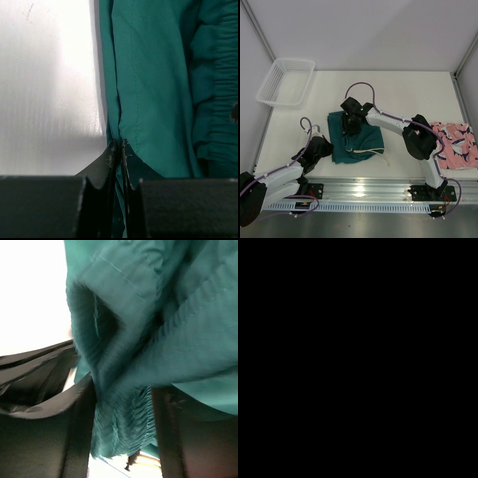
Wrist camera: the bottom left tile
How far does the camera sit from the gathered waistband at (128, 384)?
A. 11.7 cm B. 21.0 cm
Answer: A
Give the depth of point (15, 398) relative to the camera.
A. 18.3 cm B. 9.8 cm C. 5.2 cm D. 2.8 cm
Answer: A
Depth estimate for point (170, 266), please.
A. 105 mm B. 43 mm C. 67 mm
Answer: A
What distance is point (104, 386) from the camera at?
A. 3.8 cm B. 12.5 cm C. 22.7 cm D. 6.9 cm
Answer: B
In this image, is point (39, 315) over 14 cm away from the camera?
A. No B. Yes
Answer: B
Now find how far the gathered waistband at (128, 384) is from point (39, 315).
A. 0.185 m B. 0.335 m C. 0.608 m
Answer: A
